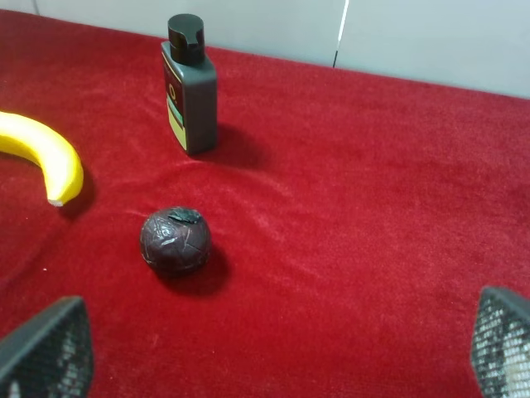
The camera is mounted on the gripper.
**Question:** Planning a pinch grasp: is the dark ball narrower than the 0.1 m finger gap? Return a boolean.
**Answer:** True

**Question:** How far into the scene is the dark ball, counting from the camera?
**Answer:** 0.391 m

